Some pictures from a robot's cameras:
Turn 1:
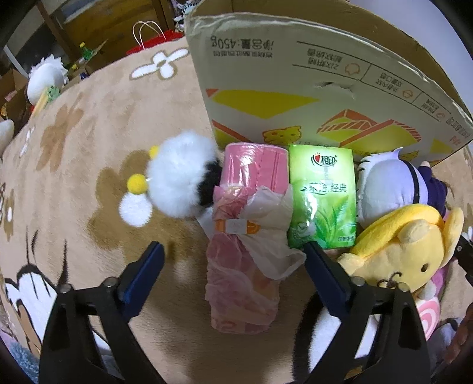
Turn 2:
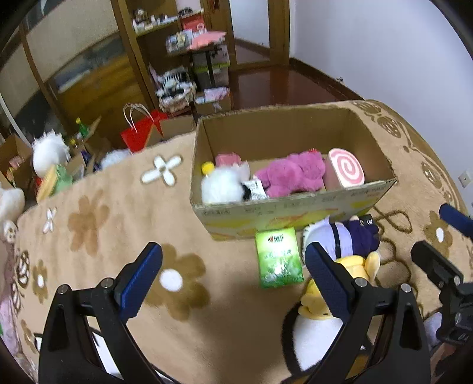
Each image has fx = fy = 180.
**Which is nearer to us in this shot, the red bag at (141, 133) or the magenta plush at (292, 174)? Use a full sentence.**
Comparing the red bag at (141, 133) with the magenta plush at (292, 174), the nearer to the camera is the magenta plush.

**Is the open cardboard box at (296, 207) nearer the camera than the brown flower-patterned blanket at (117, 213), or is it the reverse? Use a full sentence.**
Of the open cardboard box at (296, 207) and the brown flower-patterned blanket at (117, 213), the shallower in depth is the open cardboard box.

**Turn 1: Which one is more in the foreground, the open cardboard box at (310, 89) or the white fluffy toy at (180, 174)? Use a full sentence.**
Comparing how far the open cardboard box at (310, 89) and the white fluffy toy at (180, 174) are from the camera, the nearer is the open cardboard box.

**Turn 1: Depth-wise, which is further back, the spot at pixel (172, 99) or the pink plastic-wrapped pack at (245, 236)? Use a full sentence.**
Looking at the spot at pixel (172, 99) and the pink plastic-wrapped pack at (245, 236), the one further back is the spot at pixel (172, 99).

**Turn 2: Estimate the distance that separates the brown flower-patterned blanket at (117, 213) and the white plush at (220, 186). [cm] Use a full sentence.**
The direct distance between the brown flower-patterned blanket at (117, 213) and the white plush at (220, 186) works out to 23.0 centimetres.

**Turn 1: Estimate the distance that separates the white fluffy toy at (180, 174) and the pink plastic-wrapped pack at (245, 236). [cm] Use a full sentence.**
The white fluffy toy at (180, 174) and the pink plastic-wrapped pack at (245, 236) sit about 5.4 centimetres from each other.

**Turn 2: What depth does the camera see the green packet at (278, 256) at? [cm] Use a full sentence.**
Judging by eye, the green packet at (278, 256) is 20.8 centimetres from the camera.

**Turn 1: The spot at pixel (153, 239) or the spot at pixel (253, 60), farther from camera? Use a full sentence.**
For the spot at pixel (153, 239) versus the spot at pixel (253, 60), the deeper object is the spot at pixel (153, 239).

